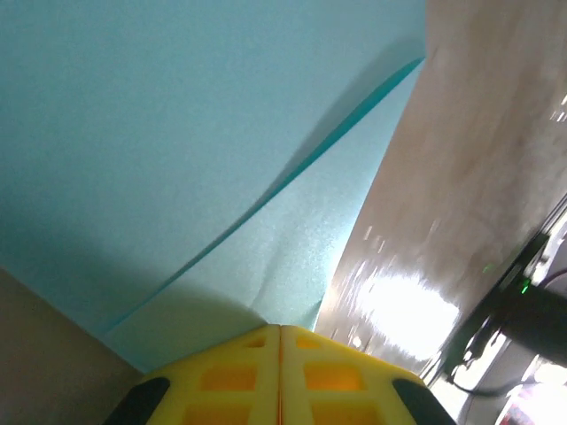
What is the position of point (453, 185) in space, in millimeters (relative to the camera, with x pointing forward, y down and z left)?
(146, -13, -74)

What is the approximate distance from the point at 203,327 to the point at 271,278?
0.020m

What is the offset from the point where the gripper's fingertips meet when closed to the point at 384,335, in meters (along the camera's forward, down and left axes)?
(0.069, 0.022, -0.049)

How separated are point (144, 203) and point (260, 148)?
24 millimetres

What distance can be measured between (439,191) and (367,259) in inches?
1.85

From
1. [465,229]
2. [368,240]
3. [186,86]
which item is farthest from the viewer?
[465,229]

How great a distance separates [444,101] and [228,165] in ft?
0.271

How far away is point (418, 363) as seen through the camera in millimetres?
234

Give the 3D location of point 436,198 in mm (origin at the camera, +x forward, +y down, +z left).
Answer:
(138, -7, -63)

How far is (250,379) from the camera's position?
0.071 metres

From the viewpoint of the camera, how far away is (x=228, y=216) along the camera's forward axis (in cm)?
6.9

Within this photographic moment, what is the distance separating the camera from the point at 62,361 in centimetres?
5.7

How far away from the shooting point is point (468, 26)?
103 mm

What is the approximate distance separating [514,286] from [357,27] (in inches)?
13.56

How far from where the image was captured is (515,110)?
16.2cm

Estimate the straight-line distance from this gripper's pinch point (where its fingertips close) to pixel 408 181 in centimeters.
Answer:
6.6

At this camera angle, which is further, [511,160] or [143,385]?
[511,160]

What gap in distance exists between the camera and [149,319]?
0.065m

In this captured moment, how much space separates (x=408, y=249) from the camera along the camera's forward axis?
14.0 cm

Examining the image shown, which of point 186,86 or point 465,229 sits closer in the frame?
point 186,86

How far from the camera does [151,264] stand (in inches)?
2.42

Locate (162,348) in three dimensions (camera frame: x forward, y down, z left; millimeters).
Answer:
(70, 27, 23)

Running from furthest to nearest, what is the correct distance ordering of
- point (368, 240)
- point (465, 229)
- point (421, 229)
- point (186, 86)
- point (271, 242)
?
point (465, 229) → point (421, 229) → point (368, 240) → point (271, 242) → point (186, 86)

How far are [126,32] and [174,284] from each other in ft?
0.140

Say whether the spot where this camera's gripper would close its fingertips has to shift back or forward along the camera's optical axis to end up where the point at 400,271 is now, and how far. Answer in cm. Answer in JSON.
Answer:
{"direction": "forward", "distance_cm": 4.9}

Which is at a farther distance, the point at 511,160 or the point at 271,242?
the point at 511,160

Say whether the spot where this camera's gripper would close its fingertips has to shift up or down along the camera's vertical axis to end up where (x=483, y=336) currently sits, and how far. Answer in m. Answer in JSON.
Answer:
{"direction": "down", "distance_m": 0.080}
